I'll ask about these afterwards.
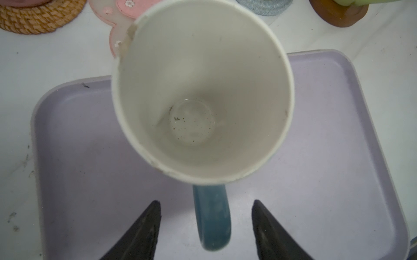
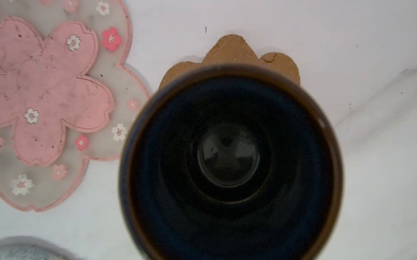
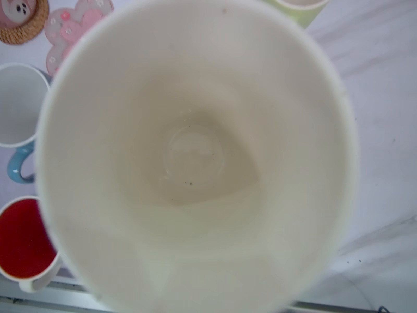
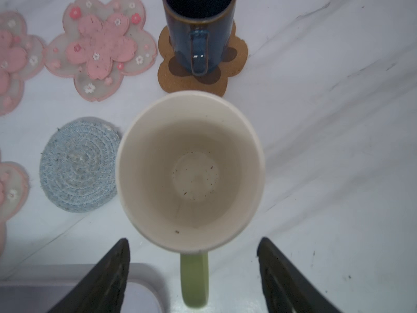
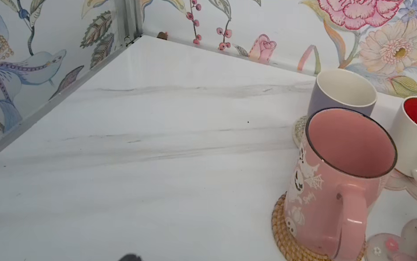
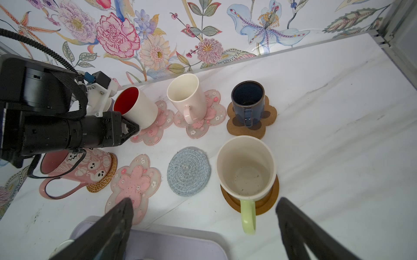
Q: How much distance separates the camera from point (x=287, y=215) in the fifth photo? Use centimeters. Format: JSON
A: {"value_cm": 31.4}
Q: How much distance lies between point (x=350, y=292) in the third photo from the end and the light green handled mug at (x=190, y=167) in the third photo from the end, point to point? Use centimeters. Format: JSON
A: {"value_cm": 19.9}
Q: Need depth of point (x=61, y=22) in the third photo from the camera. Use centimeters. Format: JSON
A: {"value_cm": 26.5}
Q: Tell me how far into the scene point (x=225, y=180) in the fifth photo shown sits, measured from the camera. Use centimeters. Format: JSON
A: {"value_cm": 38.0}
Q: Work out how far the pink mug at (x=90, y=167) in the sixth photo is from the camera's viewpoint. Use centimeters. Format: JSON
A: {"value_cm": 36.5}
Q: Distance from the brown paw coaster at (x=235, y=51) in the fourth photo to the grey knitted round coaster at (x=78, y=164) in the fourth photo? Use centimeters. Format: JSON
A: {"value_cm": 23.5}
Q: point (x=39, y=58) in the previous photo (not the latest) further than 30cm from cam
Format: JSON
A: {"value": true}
